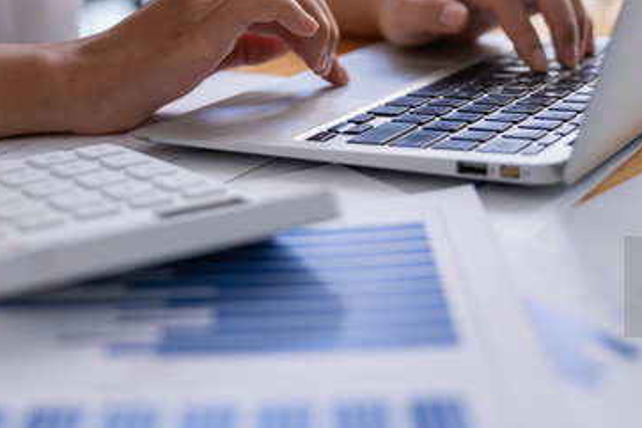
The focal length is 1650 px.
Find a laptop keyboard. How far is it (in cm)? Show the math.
Position in the image: (481, 110)
Opposite edges: (307, 139), (591, 93)
Size in the image = sqrt((591 - 307)**2 + (139 - 93)**2) = 288 px
Actual size ~ 12.4 cm
Depth = focal length * actual size / size in the image = 1650 * 12.4 / 288 = 71.0 cm
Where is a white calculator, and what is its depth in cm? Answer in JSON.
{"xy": [73, 215], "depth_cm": 54.9}
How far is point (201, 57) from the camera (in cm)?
72.2
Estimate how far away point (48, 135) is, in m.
0.723
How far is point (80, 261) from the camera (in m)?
0.528
